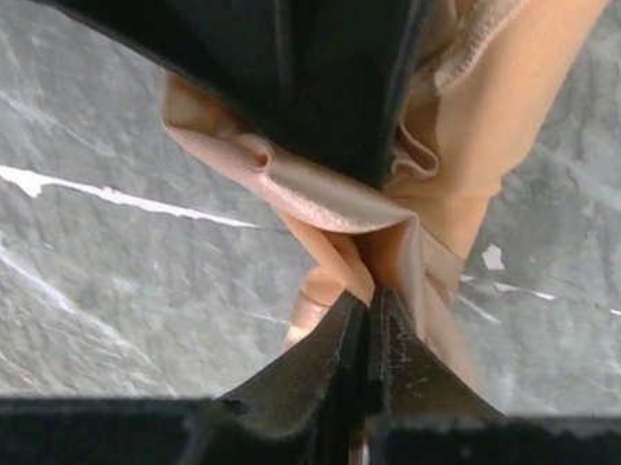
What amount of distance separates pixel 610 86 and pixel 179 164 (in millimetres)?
129

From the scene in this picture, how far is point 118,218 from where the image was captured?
218 millimetres

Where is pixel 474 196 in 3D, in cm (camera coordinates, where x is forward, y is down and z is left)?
(13.7, -0.8, -3.9)

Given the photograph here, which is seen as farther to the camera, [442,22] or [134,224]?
[134,224]

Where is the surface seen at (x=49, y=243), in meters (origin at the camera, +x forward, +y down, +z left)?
(0.237, 0.004, 0.095)

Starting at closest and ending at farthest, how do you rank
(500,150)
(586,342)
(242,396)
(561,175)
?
1. (242,396)
2. (500,150)
3. (561,175)
4. (586,342)

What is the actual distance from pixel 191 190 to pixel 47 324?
0.104m

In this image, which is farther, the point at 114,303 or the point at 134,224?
the point at 114,303

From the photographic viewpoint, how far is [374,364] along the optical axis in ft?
0.308

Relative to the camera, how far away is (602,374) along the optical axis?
0.176m

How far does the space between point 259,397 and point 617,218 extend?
116 millimetres

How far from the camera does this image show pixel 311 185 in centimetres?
11.8

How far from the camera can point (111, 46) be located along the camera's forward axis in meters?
0.184

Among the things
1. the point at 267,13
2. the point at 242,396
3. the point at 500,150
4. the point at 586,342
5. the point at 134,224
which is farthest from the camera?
the point at 134,224

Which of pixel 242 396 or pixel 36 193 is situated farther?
pixel 36 193

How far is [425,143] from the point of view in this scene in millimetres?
133

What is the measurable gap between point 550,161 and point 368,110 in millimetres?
61

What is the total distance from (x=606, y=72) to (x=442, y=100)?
0.144ft

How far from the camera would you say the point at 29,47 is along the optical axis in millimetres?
196

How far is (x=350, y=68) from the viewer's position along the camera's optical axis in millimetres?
111

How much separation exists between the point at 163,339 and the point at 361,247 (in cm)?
13.2

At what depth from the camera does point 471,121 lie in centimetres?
12.9

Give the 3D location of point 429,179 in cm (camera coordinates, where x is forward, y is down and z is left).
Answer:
(13.5, -1.2, -2.8)
